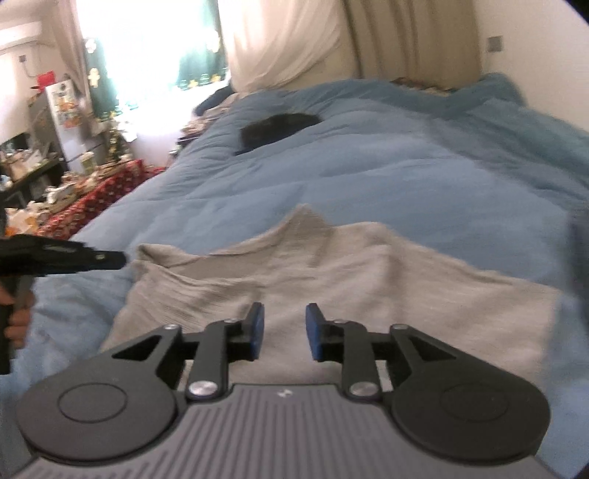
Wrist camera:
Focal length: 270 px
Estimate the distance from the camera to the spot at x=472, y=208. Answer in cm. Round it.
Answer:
25 cm.
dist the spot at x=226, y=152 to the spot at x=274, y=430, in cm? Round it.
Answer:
96 cm.
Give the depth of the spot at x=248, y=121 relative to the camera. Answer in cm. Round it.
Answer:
121 cm.
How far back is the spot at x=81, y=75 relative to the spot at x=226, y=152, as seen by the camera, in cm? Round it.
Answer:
80 cm.
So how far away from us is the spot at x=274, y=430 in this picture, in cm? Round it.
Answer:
5 cm.
